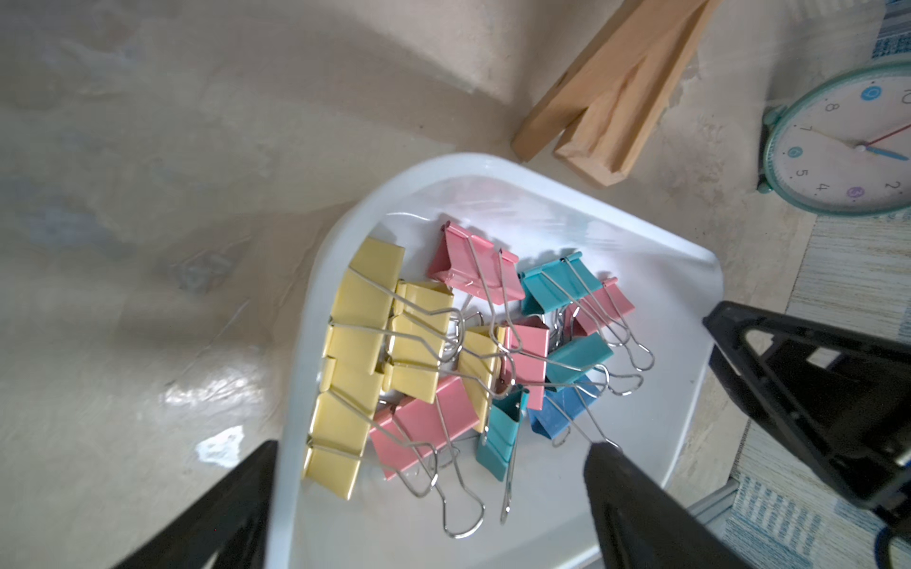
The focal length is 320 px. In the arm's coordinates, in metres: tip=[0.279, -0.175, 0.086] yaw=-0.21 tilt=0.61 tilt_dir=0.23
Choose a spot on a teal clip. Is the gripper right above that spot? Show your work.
Teal clip: at (586, 352)
Spot straight below the gripper: (384, 386)
Gap right in the picture: about 0.124 m
Gap up in the picture: about -0.014 m, ignoring height (the point only appears above the landing spot because of the viewpoint)
Picture right, in the arm's axes = (cos(yaw), sin(yaw)) = (cos(-0.21), sin(-0.21)) = (0.978, -0.208)
Picture up, in the arm's axes = (-sin(yaw), cos(yaw)) = (0.208, 0.978)
Move = gap right * picture right + gap up * picture up = 0.124 * (0.978, -0.208) + (-0.014) * (0.208, 0.978) = (0.118, -0.039) m
Goal = tip + move = (0.279, -0.175) + (0.118, -0.039) = (0.397, -0.214) m
Distance to move = sqrt(0.118^2 + (-0.039)^2) = 0.124 m
Lined up (within 0.02 m)? 0.124 >= 0.02, so no
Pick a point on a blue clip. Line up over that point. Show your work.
Blue clip: at (545, 297)
Spot straight below the gripper: (384, 386)
Gap right in the picture: about 0.093 m
Gap up in the picture: about 0.022 m
Picture right, in the arm's axes = (cos(yaw), sin(yaw)) = (cos(-0.21), sin(-0.21)) = (0.978, -0.208)
Picture up, in the arm's axes = (-sin(yaw), cos(yaw)) = (0.208, 0.978)
Move = gap right * picture right + gap up * picture up = 0.093 * (0.978, -0.208) + 0.022 * (0.208, 0.978) = (0.096, 0.002) m
Goal = tip + move = (0.279, -0.175) + (0.096, 0.002) = (0.375, -0.173) m
Distance to move = sqrt(0.096^2 + 0.002^2) = 0.096 m
Lined up to begin with (within 0.02 m)? 0.096 >= 0.02, so no
